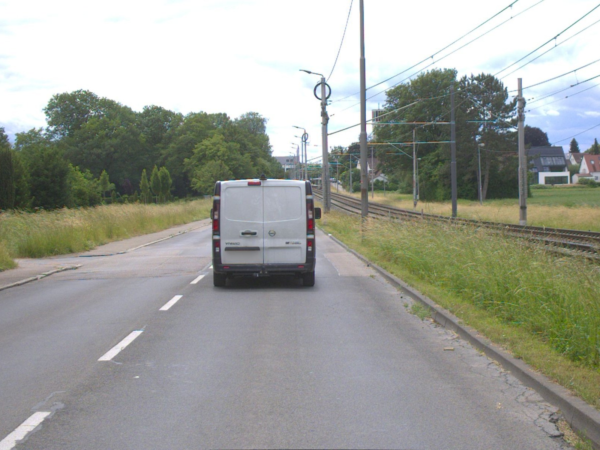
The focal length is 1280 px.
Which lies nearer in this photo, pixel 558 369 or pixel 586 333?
pixel 558 369

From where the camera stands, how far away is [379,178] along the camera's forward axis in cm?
4078

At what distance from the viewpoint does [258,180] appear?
2221cm

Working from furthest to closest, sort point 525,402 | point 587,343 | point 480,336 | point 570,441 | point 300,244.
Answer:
1. point 300,244
2. point 480,336
3. point 587,343
4. point 525,402
5. point 570,441

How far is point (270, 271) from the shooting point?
21819mm

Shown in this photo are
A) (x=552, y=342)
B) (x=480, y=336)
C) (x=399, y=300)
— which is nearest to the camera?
(x=552, y=342)

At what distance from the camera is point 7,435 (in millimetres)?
8552

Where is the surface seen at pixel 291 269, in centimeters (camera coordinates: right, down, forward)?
(-14, 76, 2189)

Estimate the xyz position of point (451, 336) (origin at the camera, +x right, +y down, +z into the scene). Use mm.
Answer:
(1758, 1283, 14932)

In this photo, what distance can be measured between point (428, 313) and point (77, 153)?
58116 millimetres

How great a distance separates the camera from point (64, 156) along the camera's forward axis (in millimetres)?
73240

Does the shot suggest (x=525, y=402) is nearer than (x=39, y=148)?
Yes

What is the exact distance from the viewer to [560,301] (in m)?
13.1

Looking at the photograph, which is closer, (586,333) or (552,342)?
(586,333)

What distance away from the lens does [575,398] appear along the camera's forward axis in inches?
374

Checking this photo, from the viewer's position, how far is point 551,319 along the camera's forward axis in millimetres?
12949

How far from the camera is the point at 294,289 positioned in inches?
900

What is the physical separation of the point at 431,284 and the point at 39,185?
2029 inches

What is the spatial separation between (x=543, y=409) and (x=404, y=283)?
14110 mm

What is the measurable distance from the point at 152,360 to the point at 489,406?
4.05 meters

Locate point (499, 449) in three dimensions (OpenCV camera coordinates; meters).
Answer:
(1.26, 1.41, 8.11)

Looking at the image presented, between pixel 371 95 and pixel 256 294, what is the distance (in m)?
20.0

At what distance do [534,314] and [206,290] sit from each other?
9492mm
